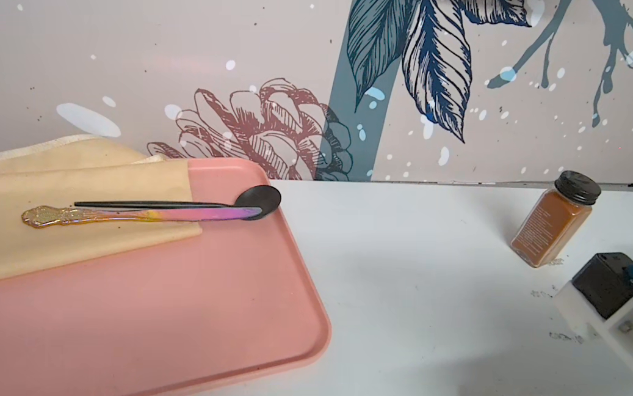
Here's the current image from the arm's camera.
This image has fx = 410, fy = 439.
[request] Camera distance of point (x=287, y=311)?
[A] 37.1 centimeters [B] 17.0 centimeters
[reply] A
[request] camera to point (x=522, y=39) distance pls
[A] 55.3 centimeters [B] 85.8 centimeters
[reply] A
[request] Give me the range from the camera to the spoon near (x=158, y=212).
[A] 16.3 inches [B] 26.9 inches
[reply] A
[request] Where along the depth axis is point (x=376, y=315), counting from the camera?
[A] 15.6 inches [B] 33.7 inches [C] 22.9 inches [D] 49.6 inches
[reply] A
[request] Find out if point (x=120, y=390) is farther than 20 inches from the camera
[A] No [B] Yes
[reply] A
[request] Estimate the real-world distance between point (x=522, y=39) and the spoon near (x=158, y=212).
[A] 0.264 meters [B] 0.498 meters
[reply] B
